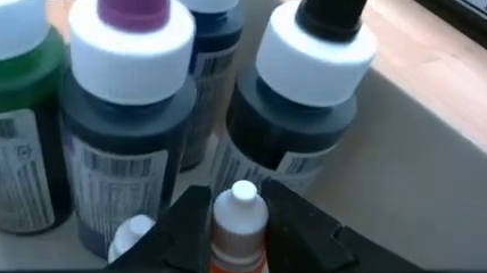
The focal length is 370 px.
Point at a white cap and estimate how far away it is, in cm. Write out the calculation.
Position in the image: (313, 68)
Opposite edges: (262, 39), (363, 75)
Apparent size = sqrt((363 - 262)^2 + (75 - 39)^2) = 107 px
True size ≈ 2.6 cm
Distance from the camera = focal length * true size / apparent size = 370 * 2.6 / 107 = 9.0 cm
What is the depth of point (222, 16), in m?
0.119
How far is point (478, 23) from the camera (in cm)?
32.9
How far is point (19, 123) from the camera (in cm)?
9.6
